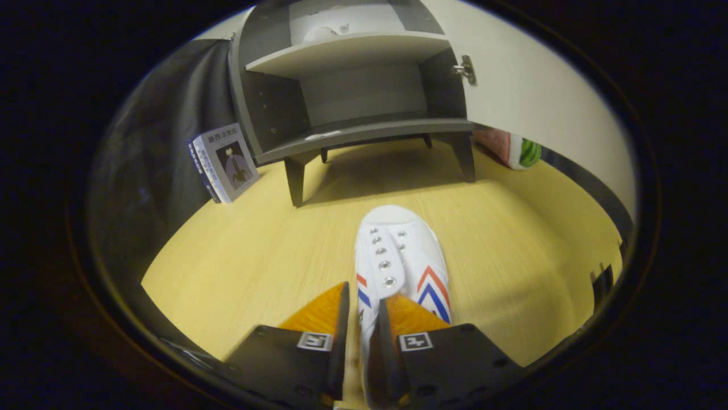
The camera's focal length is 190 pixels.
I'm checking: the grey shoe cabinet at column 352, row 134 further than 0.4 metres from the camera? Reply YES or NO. NO
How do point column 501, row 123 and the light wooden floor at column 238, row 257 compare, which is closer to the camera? point column 501, row 123
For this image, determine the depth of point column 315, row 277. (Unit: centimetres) 20.2 centimetres
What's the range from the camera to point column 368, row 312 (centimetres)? 11.6 centimetres
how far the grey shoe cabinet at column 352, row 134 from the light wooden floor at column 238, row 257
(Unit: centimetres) 28.6 centimetres
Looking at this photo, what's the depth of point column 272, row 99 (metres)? 0.271 metres
